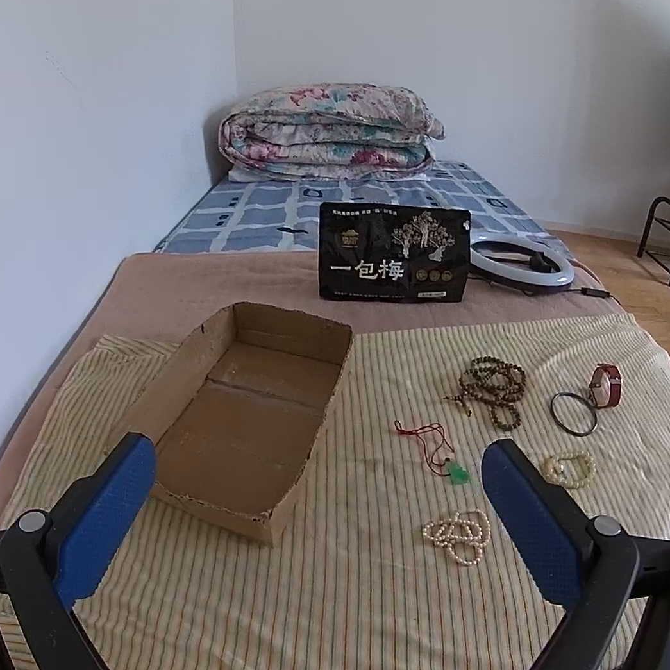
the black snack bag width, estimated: 15cm
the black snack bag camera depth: 58cm
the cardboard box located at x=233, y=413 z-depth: 42cm
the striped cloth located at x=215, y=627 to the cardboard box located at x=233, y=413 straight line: 23cm
